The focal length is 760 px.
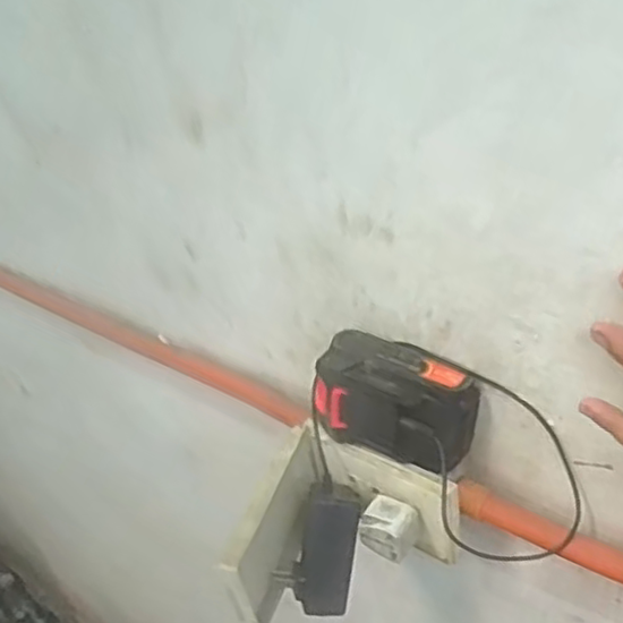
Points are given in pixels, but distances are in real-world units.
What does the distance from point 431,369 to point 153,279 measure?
1.160 ft

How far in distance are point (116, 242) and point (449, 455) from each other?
0.419m

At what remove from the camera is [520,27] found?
1.214 ft

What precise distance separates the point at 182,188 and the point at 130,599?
1.499 m

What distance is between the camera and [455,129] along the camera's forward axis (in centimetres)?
42.6

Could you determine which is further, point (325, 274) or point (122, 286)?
point (122, 286)

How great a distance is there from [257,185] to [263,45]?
10.3 cm

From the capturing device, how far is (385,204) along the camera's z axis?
0.490 m

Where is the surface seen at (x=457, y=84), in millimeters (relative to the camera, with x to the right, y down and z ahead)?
(78, -119, 413)

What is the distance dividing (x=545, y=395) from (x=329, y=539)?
0.187 metres

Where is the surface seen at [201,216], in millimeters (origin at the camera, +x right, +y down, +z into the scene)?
(-86, -73, 635)

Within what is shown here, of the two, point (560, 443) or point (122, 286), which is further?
point (122, 286)

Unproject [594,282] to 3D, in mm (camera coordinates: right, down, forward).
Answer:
(155, -16, 405)

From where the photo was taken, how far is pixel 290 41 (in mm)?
485

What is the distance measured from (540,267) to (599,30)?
0.420 ft

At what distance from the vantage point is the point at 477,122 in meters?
0.414

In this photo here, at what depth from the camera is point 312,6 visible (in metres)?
0.461

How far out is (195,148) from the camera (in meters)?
0.610

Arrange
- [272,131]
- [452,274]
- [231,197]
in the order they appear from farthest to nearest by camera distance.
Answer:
[231,197] → [272,131] → [452,274]

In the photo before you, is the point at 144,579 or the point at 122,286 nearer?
the point at 122,286

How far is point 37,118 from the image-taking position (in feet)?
2.524

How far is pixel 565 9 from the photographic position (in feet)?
1.151

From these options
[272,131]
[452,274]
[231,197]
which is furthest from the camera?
[231,197]
